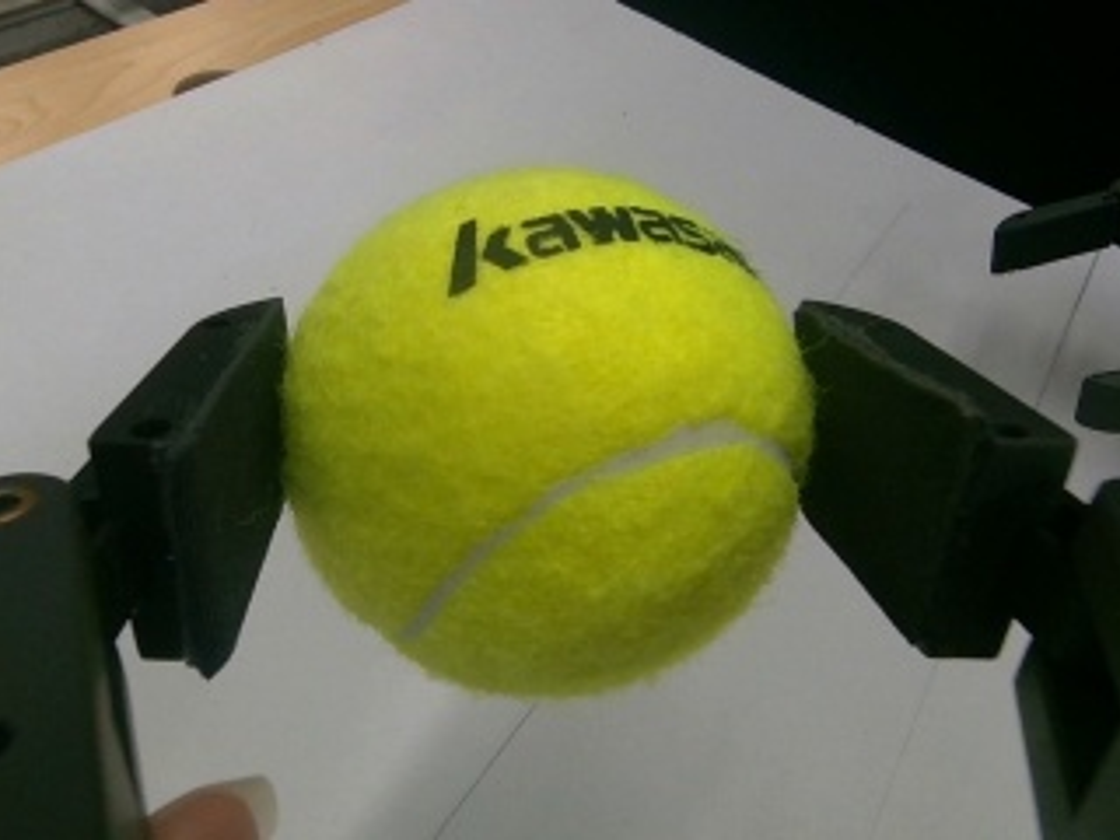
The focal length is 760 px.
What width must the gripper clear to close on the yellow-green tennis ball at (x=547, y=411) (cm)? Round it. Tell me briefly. Roughly 6 cm.
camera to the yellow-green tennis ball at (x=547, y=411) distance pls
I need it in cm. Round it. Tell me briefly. The depth is 7 cm.
